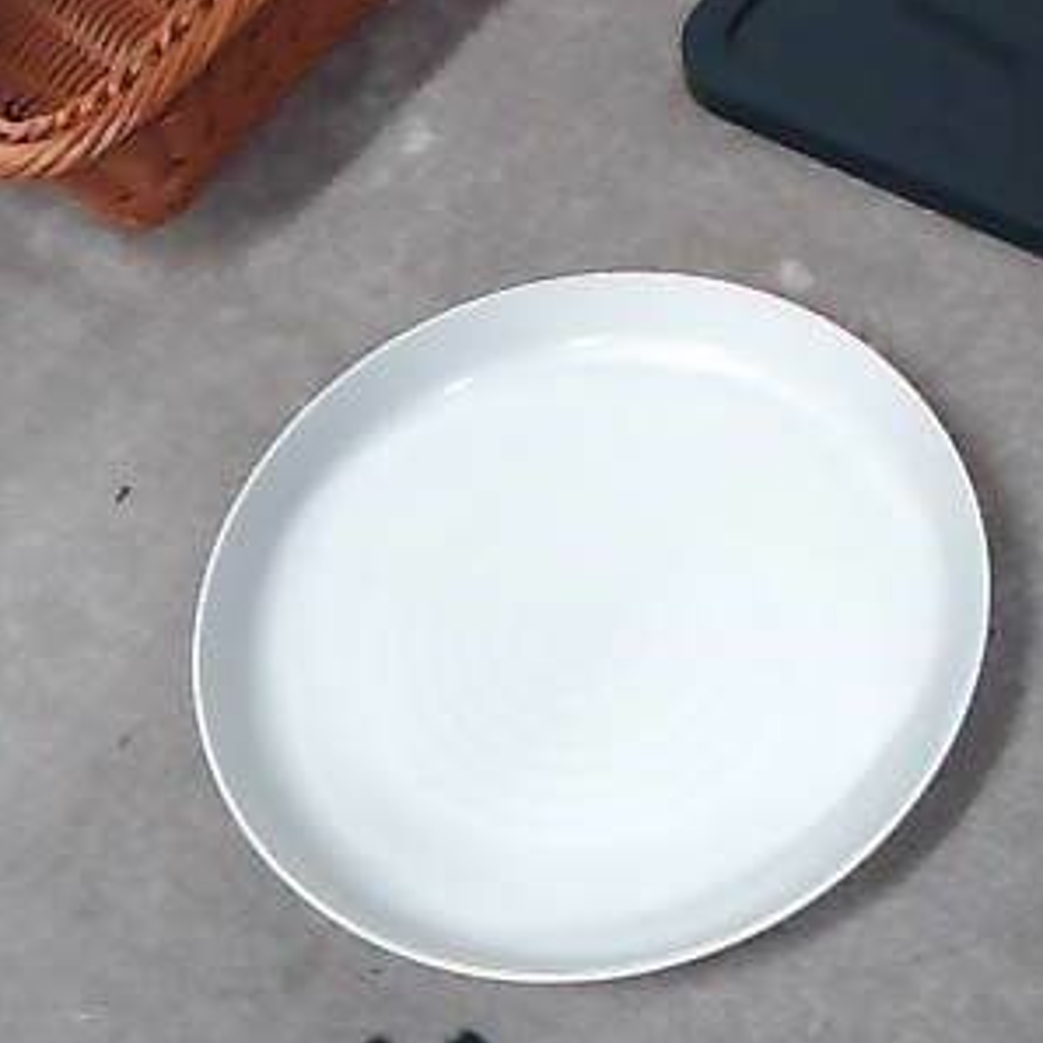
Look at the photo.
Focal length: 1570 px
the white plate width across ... 18.5 cm
